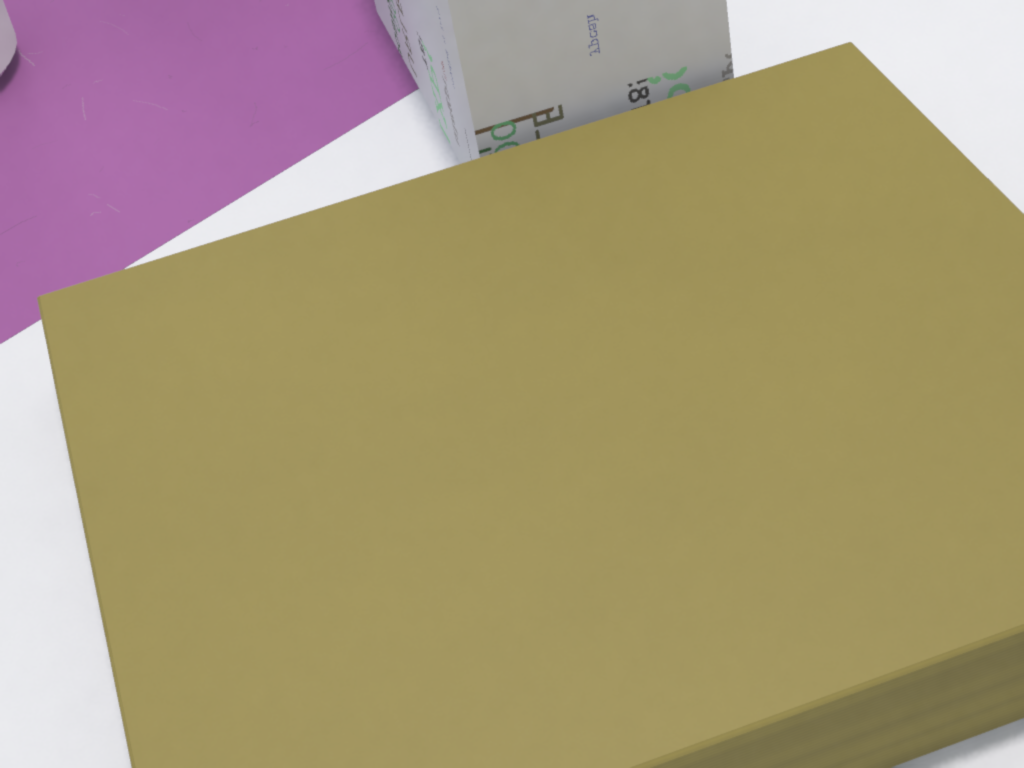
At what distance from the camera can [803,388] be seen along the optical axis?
0.368m

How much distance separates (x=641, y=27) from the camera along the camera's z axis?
1.473ft

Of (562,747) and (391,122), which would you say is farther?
(391,122)

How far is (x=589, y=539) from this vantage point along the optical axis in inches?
13.60

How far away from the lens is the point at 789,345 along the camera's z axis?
378 millimetres

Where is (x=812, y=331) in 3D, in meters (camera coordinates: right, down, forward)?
(0.061, -0.011, 0.380)

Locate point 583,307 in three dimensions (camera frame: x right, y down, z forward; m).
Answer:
(0.015, -0.016, 0.398)

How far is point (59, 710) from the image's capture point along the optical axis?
14.47 inches

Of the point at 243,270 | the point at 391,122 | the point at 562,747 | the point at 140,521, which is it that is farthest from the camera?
the point at 391,122

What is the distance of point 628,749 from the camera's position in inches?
12.09

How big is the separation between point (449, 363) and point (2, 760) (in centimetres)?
11.8

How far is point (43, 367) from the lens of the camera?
17.90 inches

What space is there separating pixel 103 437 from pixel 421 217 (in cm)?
9.2

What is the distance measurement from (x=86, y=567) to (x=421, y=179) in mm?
121

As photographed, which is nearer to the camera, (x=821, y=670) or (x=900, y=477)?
(x=821, y=670)

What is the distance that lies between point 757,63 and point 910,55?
4.1 cm

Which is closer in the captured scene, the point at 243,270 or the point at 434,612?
the point at 434,612

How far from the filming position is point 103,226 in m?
0.498

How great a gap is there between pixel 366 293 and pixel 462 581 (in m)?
0.094

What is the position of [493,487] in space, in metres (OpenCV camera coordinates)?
(-0.004, 0.020, 0.360)

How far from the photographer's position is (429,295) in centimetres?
41.0

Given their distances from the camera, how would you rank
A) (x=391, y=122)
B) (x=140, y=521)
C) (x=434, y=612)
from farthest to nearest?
(x=391, y=122)
(x=140, y=521)
(x=434, y=612)

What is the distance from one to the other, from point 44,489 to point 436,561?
116 millimetres
